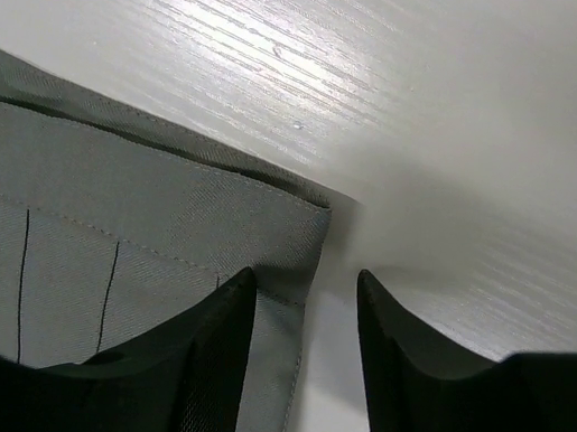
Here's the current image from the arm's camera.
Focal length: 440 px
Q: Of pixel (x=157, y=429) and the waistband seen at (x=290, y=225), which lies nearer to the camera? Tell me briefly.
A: Going with pixel (x=157, y=429).
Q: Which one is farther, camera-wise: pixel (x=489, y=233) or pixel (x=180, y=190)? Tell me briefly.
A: Farther: pixel (x=180, y=190)
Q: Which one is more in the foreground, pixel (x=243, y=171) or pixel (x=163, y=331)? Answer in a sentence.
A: It's pixel (x=163, y=331).
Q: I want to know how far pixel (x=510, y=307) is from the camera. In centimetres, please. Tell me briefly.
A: About 13.8 cm from the camera.
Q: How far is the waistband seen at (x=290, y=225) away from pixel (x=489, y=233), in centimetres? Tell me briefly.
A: 6.3 cm
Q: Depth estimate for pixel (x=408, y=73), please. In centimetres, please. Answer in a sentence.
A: I'd say 12.8 cm.
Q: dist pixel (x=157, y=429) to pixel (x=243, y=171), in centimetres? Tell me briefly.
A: 10.1 cm or so.
